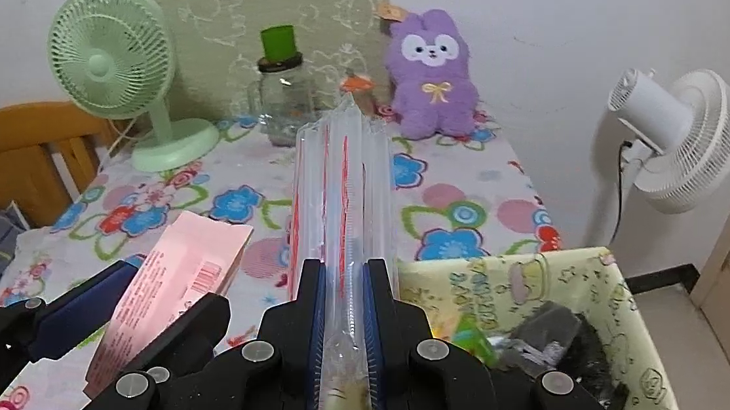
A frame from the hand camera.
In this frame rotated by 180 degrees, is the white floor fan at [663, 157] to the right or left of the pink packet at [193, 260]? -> left
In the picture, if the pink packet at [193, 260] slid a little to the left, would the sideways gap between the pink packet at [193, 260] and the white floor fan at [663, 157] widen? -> yes
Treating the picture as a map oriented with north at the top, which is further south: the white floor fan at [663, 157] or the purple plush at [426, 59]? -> the white floor fan
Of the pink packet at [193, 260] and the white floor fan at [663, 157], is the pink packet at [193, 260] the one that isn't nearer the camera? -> no
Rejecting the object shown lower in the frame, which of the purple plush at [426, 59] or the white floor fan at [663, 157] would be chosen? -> the purple plush
